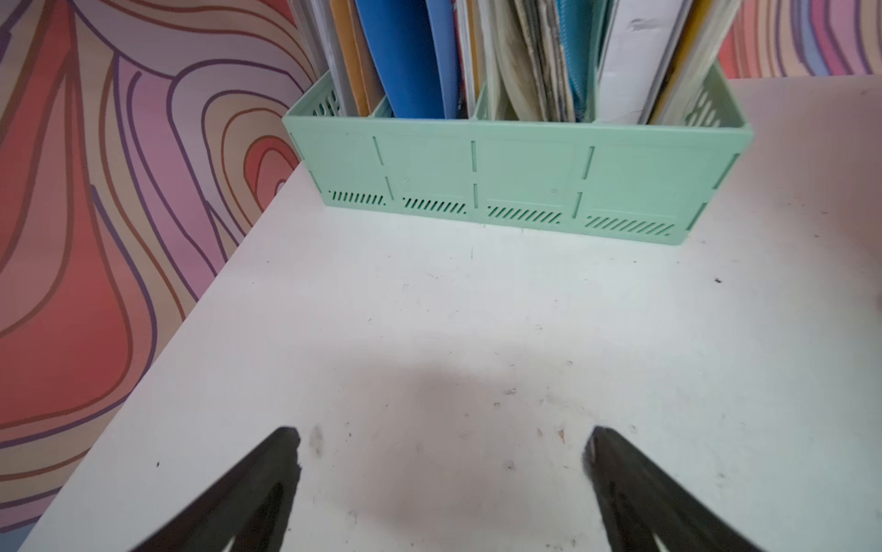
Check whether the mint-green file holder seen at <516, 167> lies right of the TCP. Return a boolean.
true

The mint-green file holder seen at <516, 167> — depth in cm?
approximately 22.5 cm

